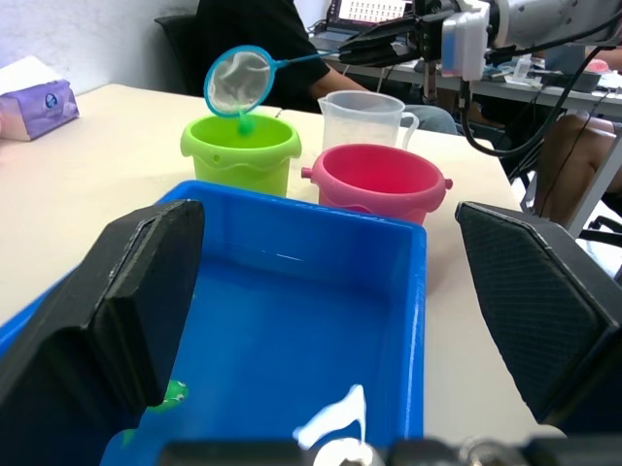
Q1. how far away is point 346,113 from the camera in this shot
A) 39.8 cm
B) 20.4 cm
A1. A

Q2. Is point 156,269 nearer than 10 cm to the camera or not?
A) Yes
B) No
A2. A

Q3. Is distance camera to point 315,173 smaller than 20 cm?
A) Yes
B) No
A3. B

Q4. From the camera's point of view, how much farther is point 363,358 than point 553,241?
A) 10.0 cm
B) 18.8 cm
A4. B

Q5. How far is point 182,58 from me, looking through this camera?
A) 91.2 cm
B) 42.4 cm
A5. A

